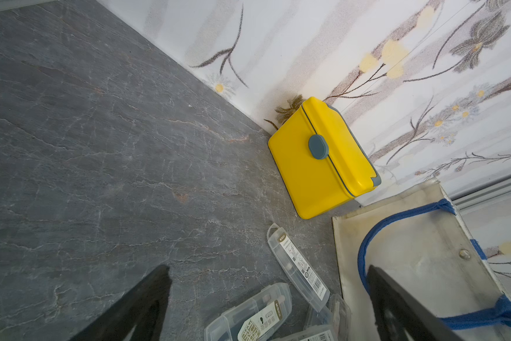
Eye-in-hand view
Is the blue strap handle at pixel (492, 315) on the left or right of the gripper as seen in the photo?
right
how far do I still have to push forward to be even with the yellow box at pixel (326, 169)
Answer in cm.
~26.5 centimetres
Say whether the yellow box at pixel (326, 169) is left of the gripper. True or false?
false
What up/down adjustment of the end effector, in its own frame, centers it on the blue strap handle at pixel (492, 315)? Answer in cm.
16.0 centimetres down
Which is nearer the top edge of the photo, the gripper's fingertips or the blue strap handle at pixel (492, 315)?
the gripper's fingertips
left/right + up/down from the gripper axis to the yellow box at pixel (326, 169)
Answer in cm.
11.1 centimetres right, 9.0 centimetres down
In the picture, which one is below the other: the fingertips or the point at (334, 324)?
the point at (334, 324)
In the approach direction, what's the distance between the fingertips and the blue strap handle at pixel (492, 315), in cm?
~6.4 centimetres
